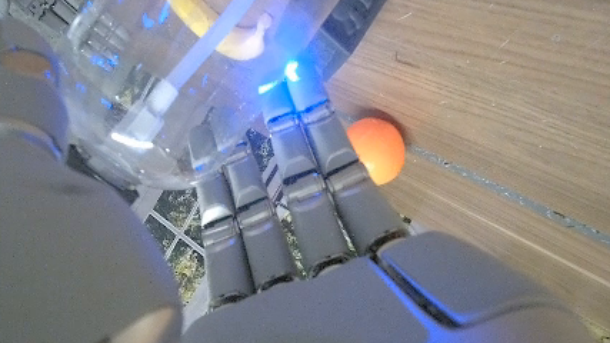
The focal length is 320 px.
**What is the depth value of the orange seen at (376, 149)? (Unit: centimetres) A rough figure will do.**
Around 37 cm.

**So how far is the spot at pixel (153, 203) from the orange seen at (376, 149)? (Unit: centimetres) A rough figure will do.**
They're about 64 cm apart.

**In terms of depth, which comes first from the camera: the spot at pixel (153, 203) or the spot at pixel (515, 140)?**
the spot at pixel (515, 140)

**I need the actual distance from the spot at pixel (455, 23) to the spot at pixel (515, 140), not the on-screen one. (Unit: centimetres) A rough figure will do.**
Close to 12 cm.

